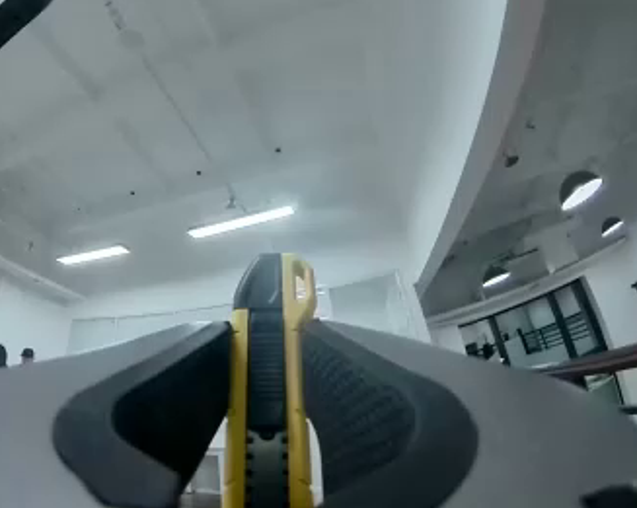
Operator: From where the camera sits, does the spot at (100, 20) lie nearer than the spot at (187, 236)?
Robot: yes
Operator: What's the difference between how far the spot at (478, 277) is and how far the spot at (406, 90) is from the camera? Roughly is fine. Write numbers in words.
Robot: four hundred centimetres
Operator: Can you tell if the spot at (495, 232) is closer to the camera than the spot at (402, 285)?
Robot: no
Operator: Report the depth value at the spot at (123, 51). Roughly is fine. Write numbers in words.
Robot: one hundred eighty-seven centimetres
